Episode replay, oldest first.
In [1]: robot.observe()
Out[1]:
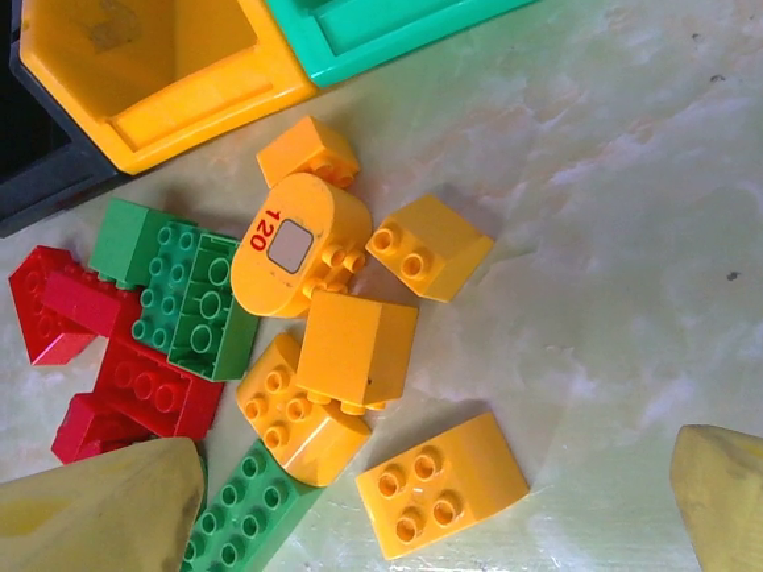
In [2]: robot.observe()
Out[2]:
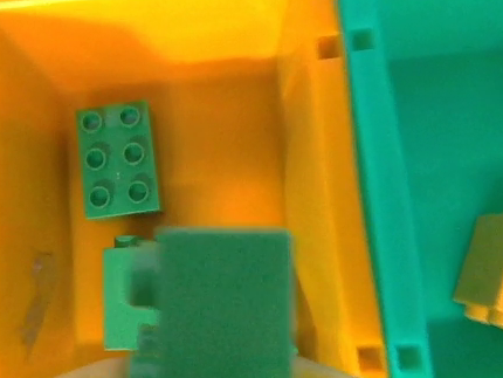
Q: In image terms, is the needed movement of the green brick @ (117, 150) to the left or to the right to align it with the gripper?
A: right
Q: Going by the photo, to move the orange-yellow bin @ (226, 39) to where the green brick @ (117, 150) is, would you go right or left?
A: left
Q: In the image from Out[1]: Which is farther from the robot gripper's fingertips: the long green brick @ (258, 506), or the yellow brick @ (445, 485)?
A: the long green brick
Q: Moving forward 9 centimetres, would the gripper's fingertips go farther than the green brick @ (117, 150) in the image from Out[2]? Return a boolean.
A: false
